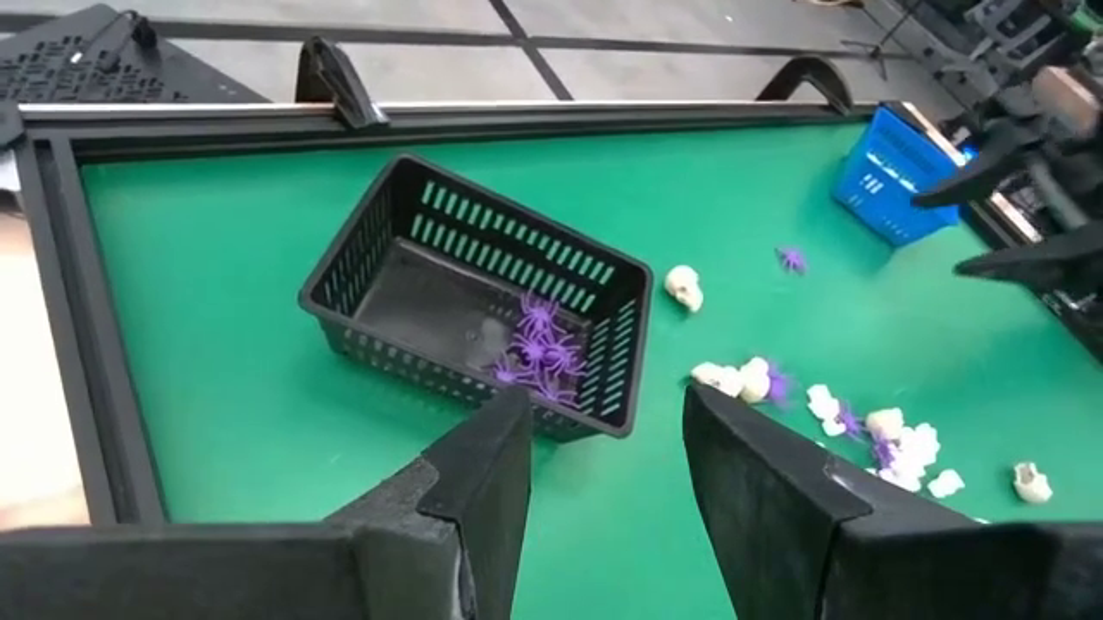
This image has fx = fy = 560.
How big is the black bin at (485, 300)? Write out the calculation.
Physical span ≈ 16.0 cm
Edges: (337, 236), (640, 375)
Apparent span = √((640 − 337)² + (375 − 236)²) = 333 px
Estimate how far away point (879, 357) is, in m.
0.47
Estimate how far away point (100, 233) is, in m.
0.26
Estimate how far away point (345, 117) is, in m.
0.34
